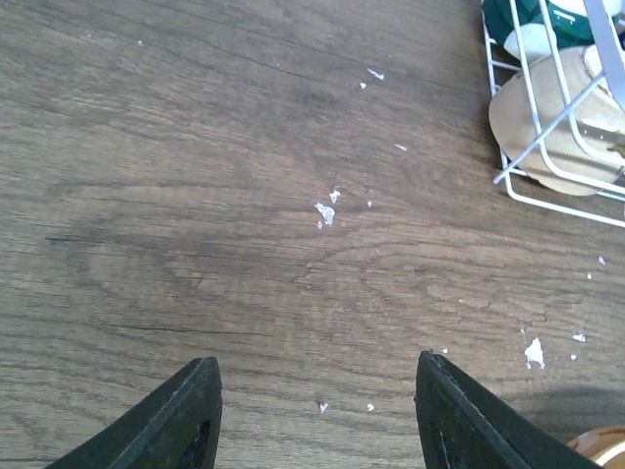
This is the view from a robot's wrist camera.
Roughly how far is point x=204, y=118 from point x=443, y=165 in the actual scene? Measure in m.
Approximately 0.18 m
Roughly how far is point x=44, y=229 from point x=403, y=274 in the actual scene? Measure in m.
Approximately 0.20 m
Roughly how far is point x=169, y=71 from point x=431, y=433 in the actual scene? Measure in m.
Approximately 0.26 m
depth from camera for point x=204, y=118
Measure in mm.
Approximately 250 mm
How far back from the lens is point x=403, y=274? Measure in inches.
Approximately 10 in
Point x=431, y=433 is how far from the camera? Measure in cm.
Approximately 8 cm
